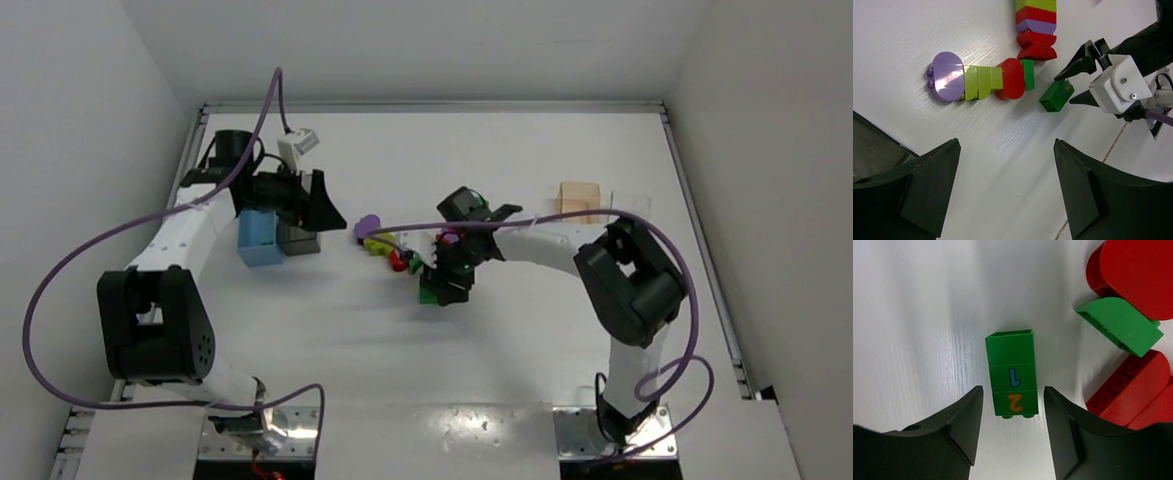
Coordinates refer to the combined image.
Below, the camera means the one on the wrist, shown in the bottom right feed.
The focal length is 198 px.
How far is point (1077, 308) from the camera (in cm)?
14.7
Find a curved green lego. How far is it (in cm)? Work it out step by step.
Location: (1120, 325)
Opposite edges: (1088, 302), (1153, 344)
Apparent size = sqrt((1153 - 1088)^2 + (344 - 302)^2) = 77 px
True size ≈ 4.8 cm
Depth = focal length * true size / apparent size = 198 * 4.8 / 77 = 12.3 cm
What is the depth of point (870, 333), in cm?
16.7
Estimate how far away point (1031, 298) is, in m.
0.149
